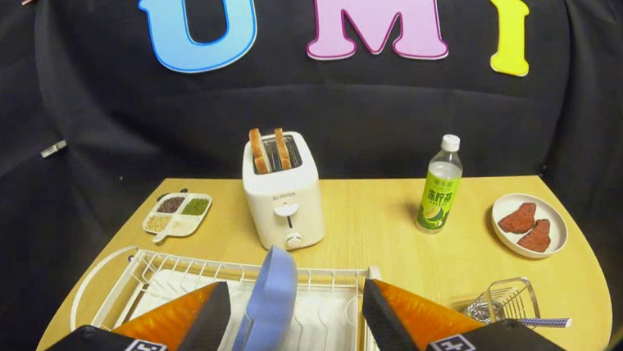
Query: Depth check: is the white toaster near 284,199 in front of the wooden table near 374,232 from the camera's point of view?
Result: Yes
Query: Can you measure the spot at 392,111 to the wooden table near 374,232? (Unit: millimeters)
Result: 342 millimeters
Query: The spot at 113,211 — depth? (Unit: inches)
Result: 31.5 inches
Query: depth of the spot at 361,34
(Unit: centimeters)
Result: 51.9 centimeters
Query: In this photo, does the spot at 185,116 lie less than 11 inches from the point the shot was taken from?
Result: No
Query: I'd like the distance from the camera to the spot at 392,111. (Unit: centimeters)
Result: 63.5 centimeters
